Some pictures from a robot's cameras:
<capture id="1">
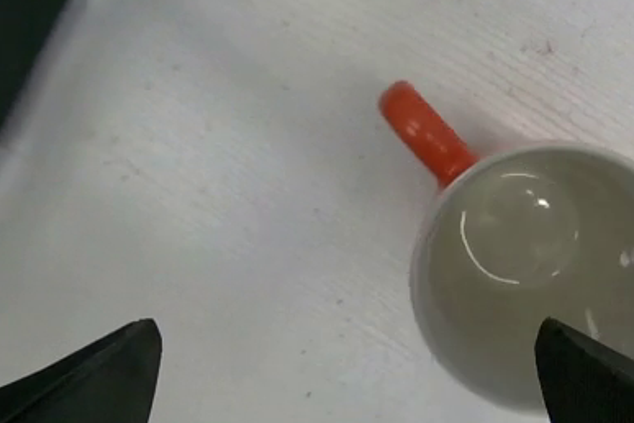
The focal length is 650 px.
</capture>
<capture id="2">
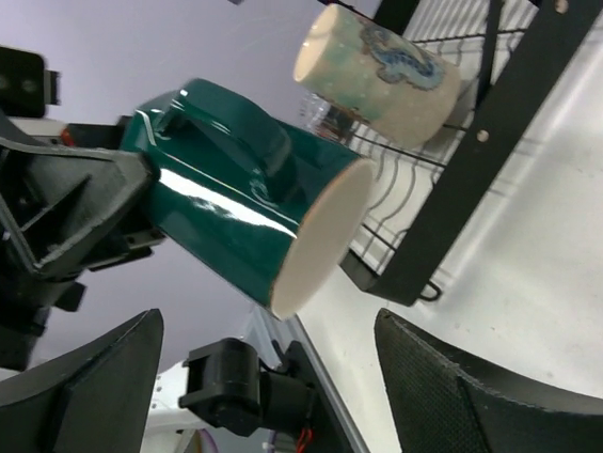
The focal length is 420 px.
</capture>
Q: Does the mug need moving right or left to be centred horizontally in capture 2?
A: left
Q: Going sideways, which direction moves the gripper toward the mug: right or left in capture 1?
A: right
